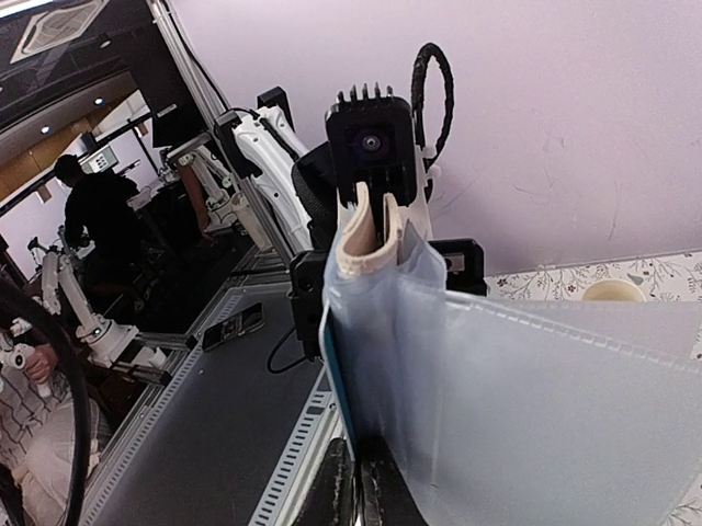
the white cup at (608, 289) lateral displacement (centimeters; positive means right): 32.7
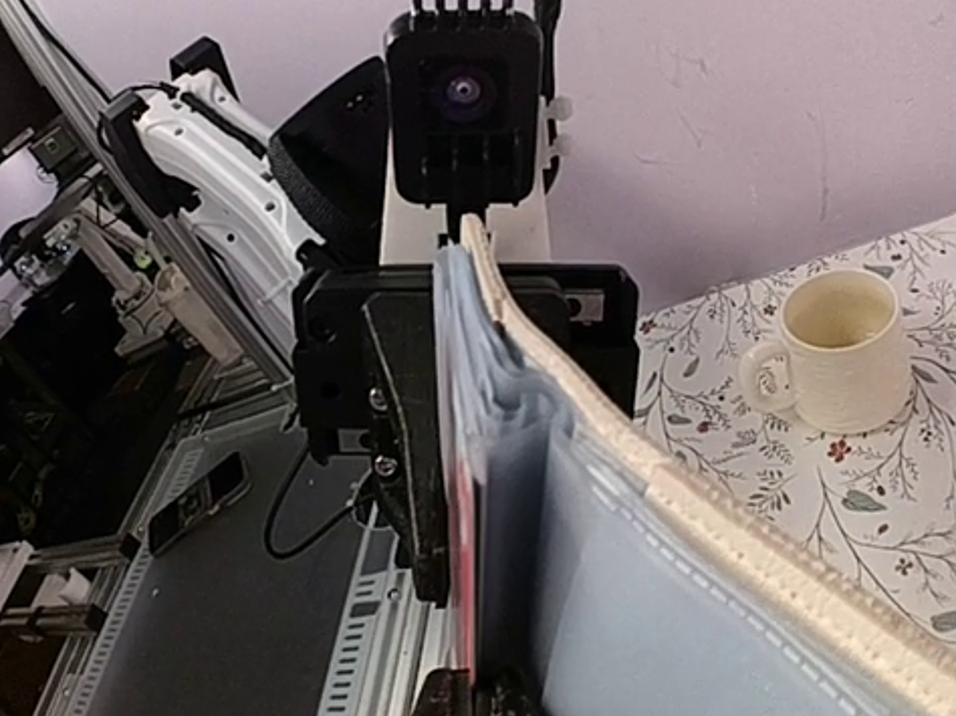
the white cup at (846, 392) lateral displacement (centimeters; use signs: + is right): 26.6
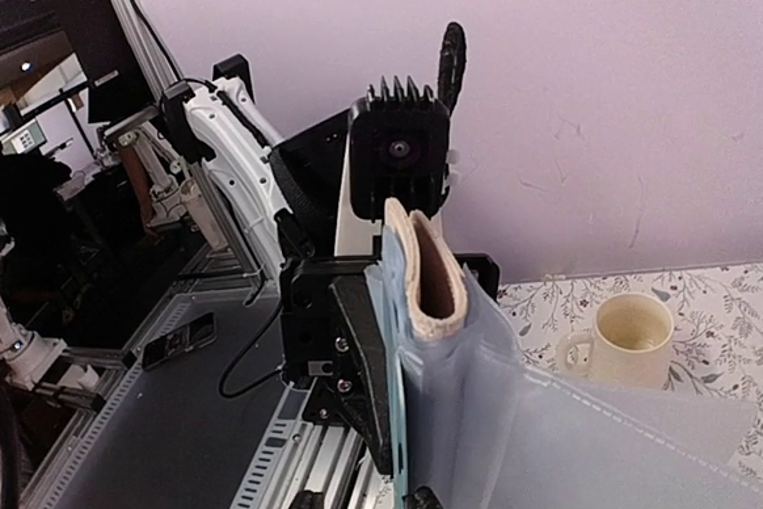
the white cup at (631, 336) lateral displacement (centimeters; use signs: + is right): 30.2
